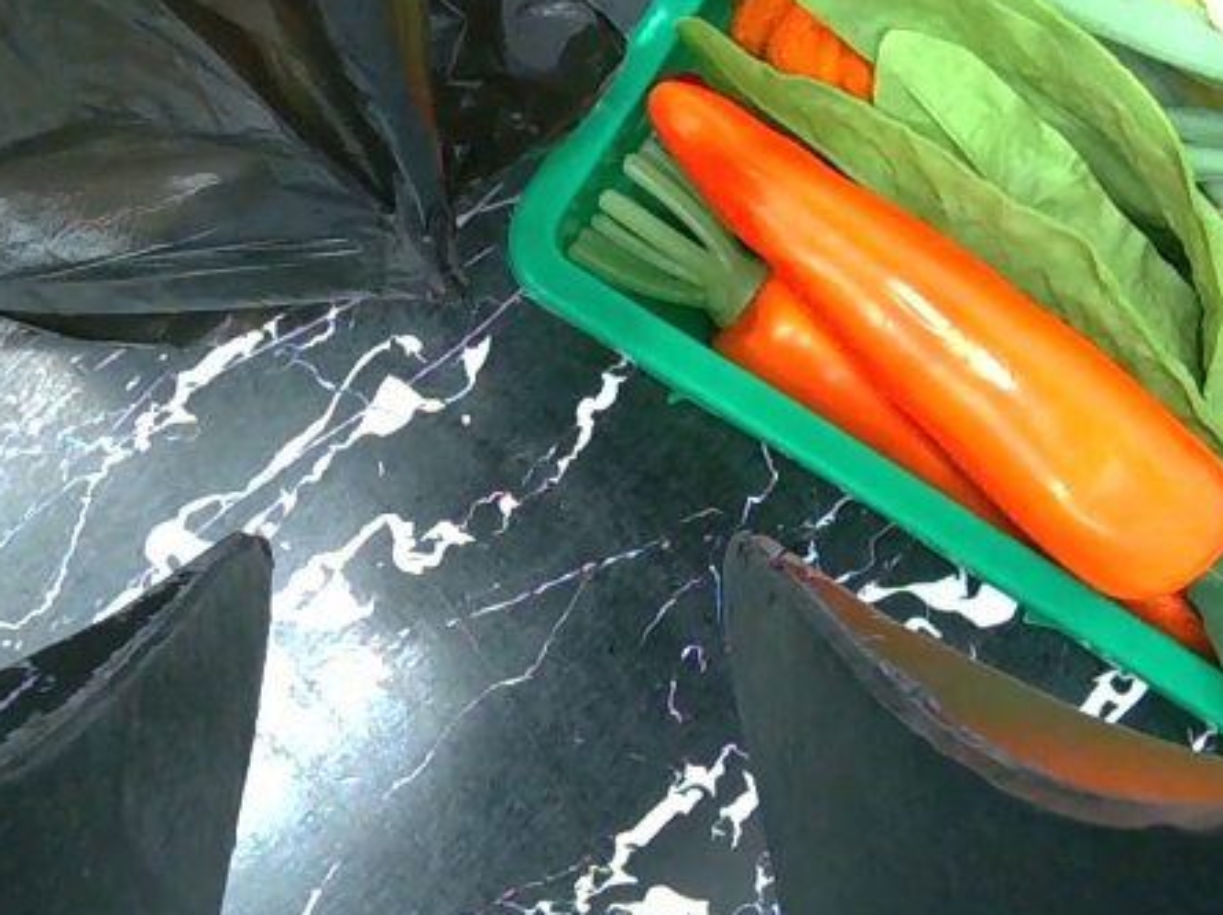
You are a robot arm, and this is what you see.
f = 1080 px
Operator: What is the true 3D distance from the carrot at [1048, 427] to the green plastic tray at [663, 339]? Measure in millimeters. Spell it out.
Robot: Ninety-three millimetres
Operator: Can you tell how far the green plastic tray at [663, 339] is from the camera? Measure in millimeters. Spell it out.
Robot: Two hundred sixty-five millimetres
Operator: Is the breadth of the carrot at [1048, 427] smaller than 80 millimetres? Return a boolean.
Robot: True
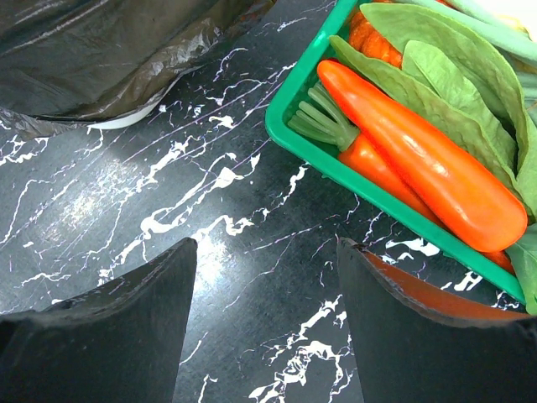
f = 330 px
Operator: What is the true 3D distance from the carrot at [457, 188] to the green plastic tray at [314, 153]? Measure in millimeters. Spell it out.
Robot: Ninety-six millimetres
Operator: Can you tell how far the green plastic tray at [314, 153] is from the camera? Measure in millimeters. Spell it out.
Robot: Two hundred twenty-three millimetres
